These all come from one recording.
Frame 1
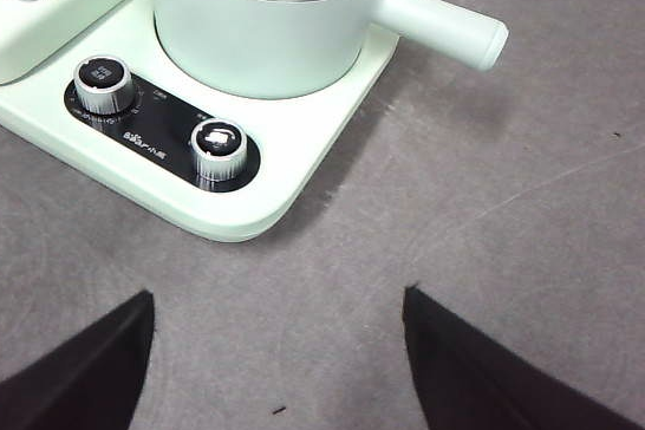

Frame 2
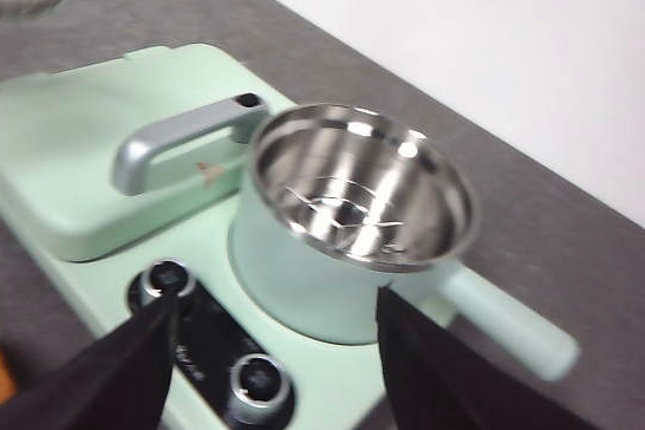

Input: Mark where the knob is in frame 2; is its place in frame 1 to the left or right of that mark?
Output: left
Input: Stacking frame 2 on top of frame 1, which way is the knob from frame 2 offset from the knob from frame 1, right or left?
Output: right
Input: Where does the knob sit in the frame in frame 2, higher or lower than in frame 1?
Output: lower
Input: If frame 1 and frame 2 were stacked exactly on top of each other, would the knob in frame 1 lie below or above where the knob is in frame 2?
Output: above
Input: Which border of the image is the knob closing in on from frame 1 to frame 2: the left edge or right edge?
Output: right edge
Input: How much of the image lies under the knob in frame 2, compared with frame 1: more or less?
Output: less
